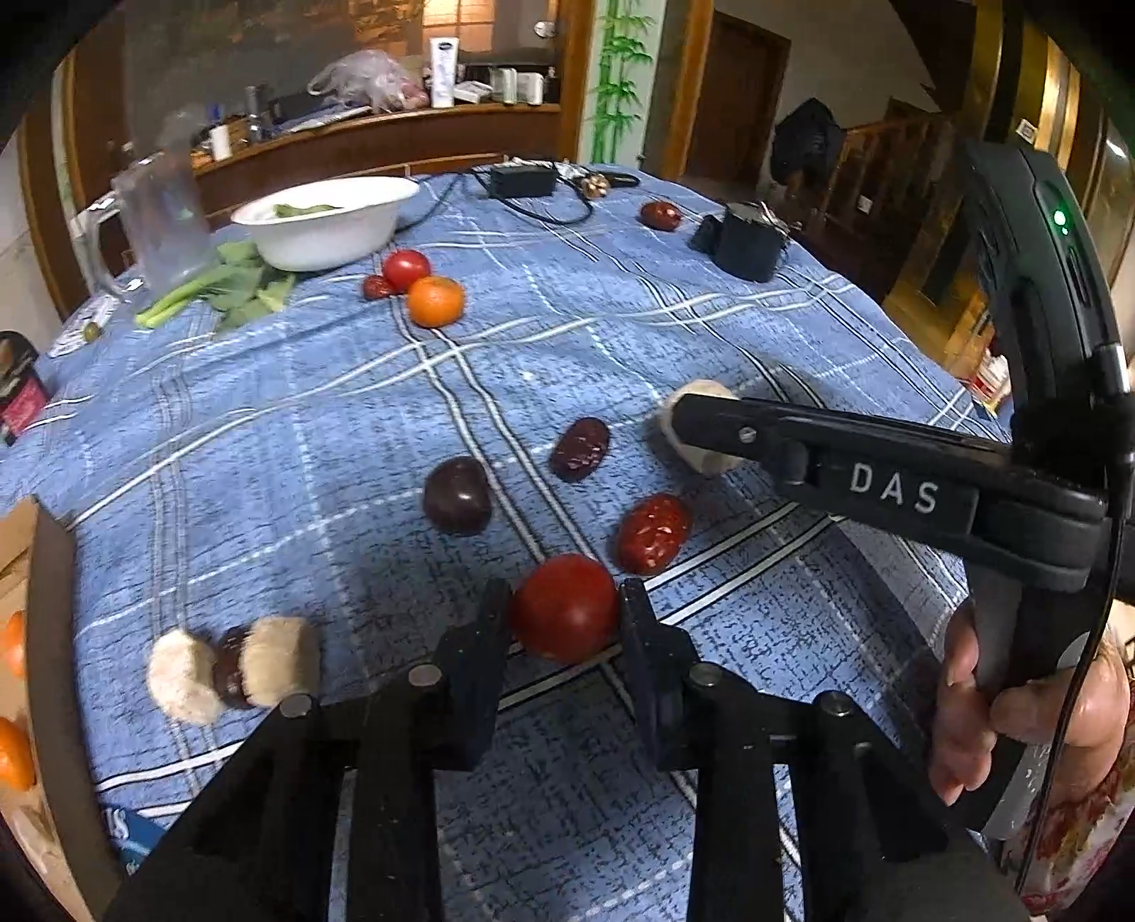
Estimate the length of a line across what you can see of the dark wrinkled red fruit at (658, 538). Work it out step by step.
Actual size ≈ 2.1 cm
Opposite edges: (624, 518), (679, 550)
Size in pixels = sqrt((679 - 624)^2 + (550 - 518)^2) = 64 px
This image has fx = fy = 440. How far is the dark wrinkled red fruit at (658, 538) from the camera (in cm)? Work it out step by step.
Depth = focal length * actual size / size in pixels = 440 * 2.1 / 64 = 14.4 cm
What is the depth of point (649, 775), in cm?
10.5
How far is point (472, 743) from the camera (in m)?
0.067
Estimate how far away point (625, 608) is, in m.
0.107
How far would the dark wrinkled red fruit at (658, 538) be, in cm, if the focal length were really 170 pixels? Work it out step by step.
Depth = focal length * actual size / size in pixels = 170 * 2.1 / 64 = 5.6 cm
